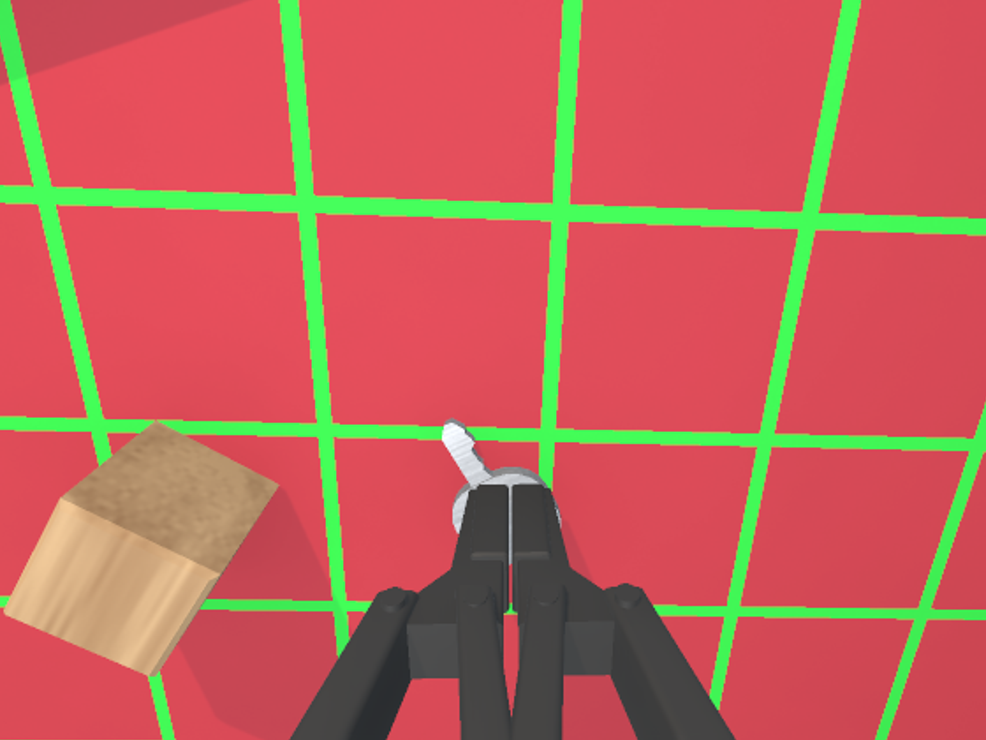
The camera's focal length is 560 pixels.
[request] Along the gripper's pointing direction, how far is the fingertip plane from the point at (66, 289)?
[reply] Approx. 0.3 in.
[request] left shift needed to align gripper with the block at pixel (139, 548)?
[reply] Yes.
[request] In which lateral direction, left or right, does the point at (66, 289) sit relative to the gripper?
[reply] Left.
